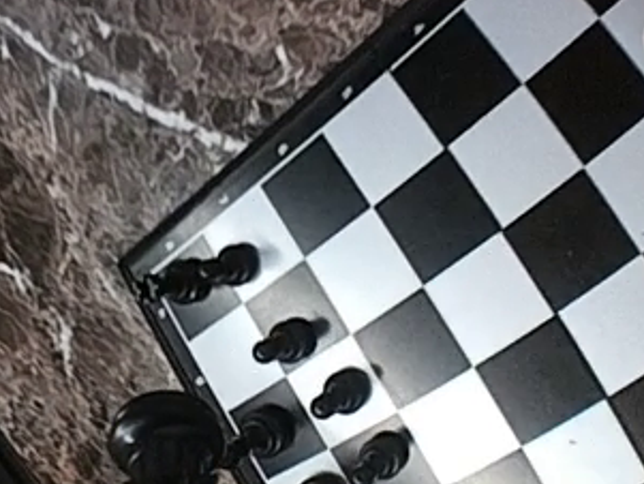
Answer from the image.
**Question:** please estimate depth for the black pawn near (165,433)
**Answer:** 10.3cm

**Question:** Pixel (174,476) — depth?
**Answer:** 9.7cm

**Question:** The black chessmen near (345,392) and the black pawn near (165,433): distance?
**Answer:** 15.3cm

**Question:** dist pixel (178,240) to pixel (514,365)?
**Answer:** 13.6cm

